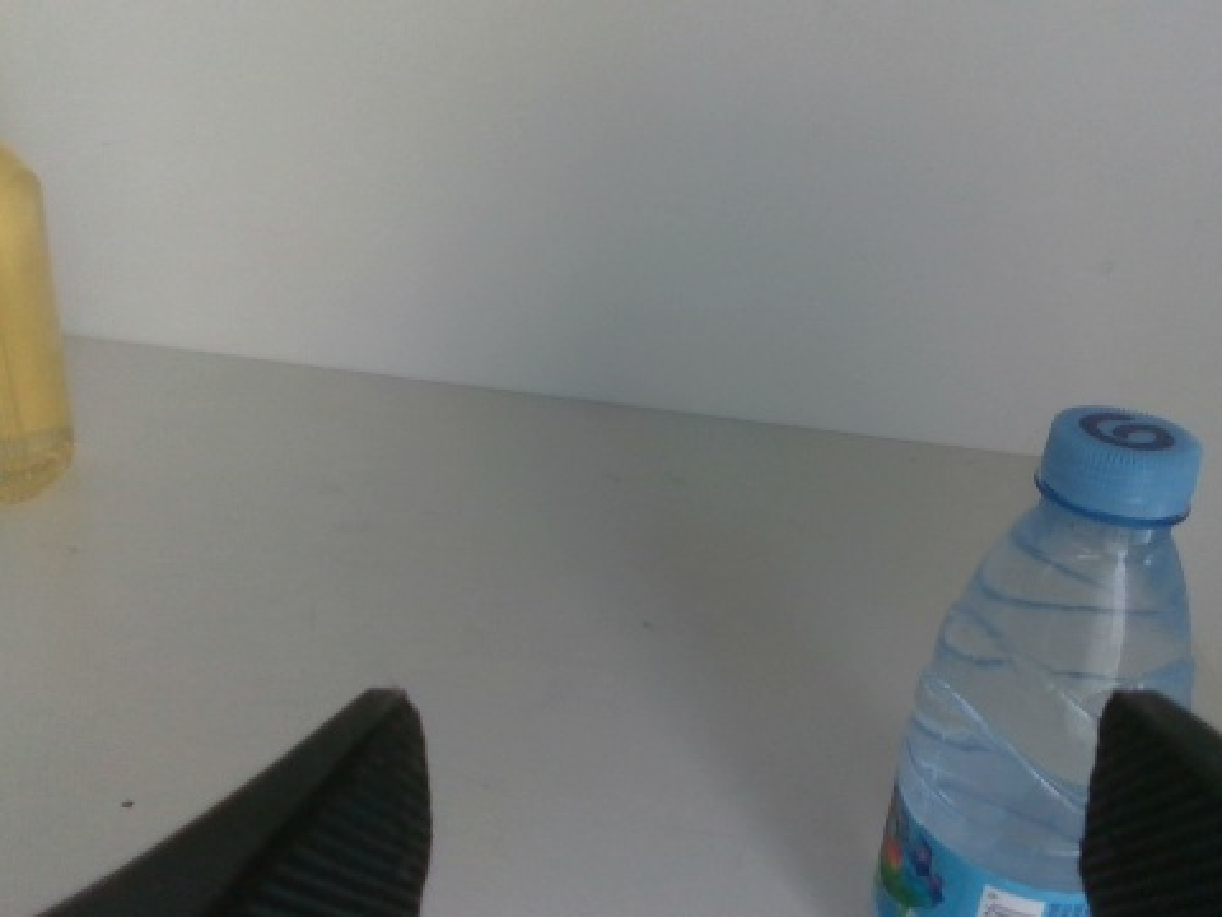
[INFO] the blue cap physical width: 3.0 centimeters
